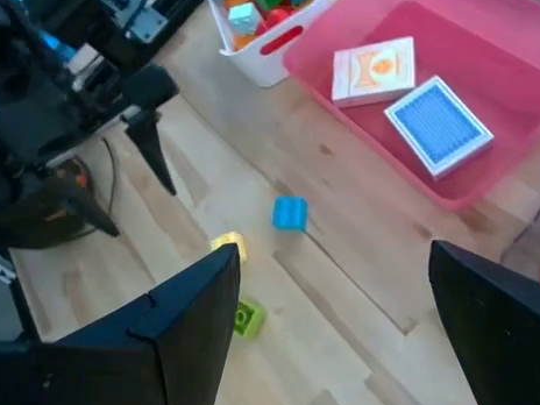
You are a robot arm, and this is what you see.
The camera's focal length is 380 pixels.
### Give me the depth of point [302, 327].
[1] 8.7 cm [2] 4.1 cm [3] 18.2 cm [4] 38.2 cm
4

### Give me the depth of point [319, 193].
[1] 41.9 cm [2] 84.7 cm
1

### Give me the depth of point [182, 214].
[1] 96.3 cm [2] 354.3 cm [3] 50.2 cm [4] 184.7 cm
3

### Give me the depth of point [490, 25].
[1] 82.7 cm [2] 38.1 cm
2

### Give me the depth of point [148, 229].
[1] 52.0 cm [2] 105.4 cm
1

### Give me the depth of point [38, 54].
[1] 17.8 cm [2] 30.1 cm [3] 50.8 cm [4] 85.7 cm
2

